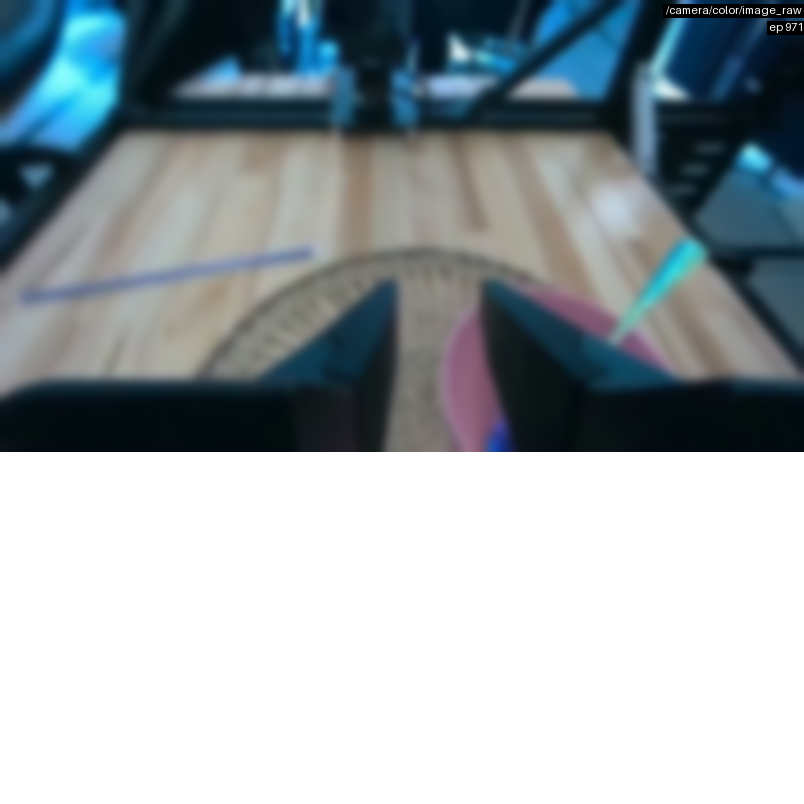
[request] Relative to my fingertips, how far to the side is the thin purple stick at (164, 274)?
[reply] left 0.253 m
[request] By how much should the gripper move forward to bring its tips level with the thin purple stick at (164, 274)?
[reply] 0.269 m
